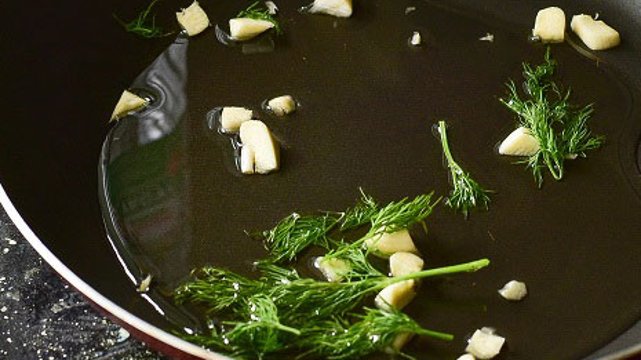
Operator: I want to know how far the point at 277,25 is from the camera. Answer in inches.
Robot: 22.9in
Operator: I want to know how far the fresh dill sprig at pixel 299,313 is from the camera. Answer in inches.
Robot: 19.3in
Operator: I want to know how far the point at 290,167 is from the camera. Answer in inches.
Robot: 21.2in
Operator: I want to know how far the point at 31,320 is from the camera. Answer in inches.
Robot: 19.8in
